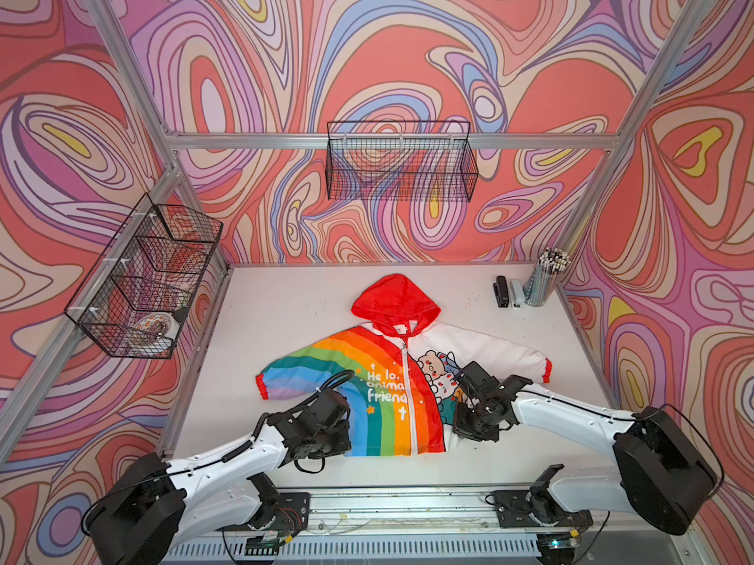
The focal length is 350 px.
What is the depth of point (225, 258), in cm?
123.4
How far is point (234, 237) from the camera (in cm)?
117.0
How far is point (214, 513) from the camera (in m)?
0.537
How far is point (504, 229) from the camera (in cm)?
115.3
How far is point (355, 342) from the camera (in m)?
0.998
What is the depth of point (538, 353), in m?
0.980
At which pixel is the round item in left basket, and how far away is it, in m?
(157, 329), 0.720 m
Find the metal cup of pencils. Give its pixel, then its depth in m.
(538, 284), 1.047 m
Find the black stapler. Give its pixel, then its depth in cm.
(500, 287), 111.4 cm
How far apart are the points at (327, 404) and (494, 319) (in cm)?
64.9
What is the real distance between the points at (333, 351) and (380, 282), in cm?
29.1
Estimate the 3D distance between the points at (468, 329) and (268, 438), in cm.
67.7
